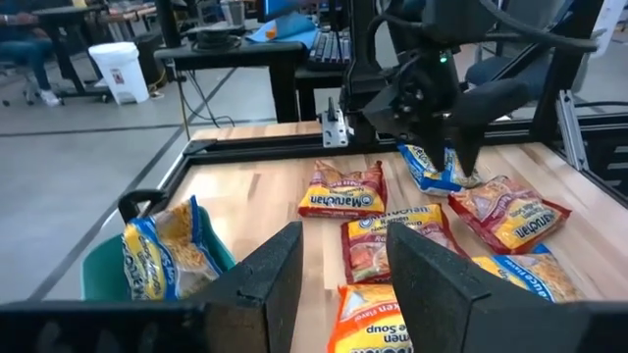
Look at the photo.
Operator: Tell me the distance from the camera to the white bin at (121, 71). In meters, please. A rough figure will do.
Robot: 3.4 m
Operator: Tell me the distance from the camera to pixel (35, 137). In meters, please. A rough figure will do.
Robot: 3.1 m
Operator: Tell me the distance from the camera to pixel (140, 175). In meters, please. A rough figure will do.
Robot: 2.3 m
